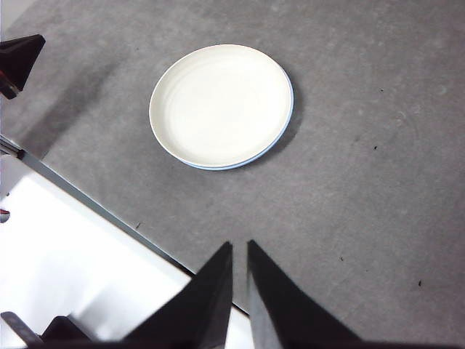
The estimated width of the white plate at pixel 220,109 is 19.6 cm.
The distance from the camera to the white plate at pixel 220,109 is 48.3 cm.
